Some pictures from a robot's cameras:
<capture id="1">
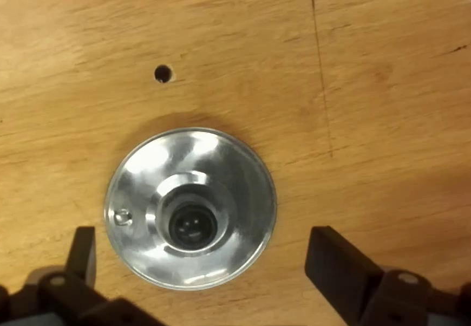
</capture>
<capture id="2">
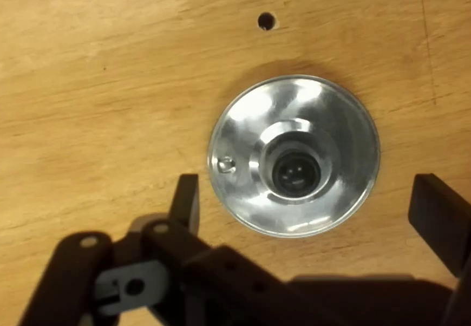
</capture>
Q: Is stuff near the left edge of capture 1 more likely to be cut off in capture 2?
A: no
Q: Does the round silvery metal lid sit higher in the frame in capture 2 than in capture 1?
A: yes
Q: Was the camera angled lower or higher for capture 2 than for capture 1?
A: lower
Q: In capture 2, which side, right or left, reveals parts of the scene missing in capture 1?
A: left
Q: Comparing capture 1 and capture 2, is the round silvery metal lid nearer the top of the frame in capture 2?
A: yes
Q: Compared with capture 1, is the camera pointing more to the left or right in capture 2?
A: left
